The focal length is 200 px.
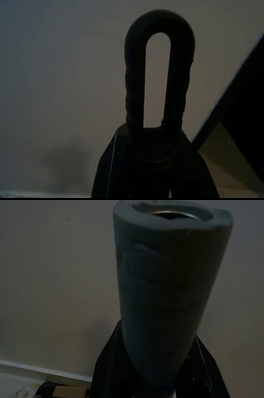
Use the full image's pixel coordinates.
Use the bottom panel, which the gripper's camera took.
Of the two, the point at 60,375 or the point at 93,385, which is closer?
the point at 93,385

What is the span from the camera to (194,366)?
66mm

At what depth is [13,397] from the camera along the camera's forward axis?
0.803 meters

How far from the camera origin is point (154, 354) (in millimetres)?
61

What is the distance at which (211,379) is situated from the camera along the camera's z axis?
6.3 cm

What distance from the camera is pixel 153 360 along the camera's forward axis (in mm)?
63

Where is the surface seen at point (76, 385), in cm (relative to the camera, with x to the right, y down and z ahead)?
(-22.4, 34.8, 80.9)

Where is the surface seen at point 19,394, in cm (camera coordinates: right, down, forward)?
(-44.7, 38.2, 80.9)

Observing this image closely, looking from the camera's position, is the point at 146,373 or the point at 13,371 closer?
the point at 146,373

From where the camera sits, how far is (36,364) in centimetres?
79.0

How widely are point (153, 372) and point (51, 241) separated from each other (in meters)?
0.374

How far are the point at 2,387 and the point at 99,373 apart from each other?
38.75 inches

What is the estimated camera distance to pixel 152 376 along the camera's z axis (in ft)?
0.222

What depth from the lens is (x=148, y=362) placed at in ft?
0.209

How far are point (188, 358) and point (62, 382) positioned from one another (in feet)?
2.836

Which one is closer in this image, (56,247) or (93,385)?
(93,385)

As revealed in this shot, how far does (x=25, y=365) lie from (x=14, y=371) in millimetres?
74
